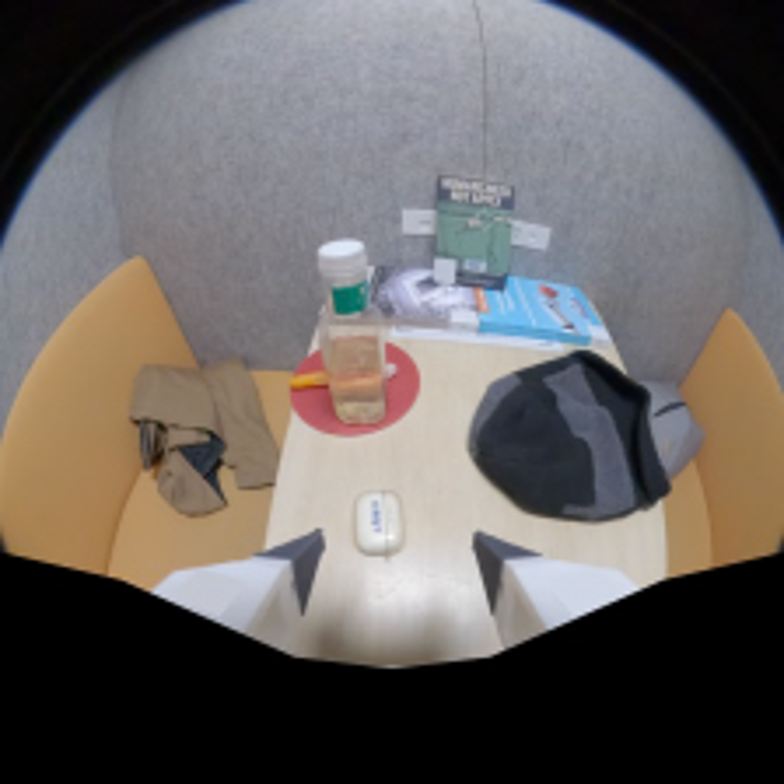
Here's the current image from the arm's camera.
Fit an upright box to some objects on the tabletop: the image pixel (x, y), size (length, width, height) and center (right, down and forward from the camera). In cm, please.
1. white earbud case: [379, 530], [5.8, 4.2, 2.5], [-1.4, 12.6, 26.7] cm
2. black and gray cap: [565, 439], [26.5, 23.1, 4.8], [21.8, 4.3, 31.7] cm

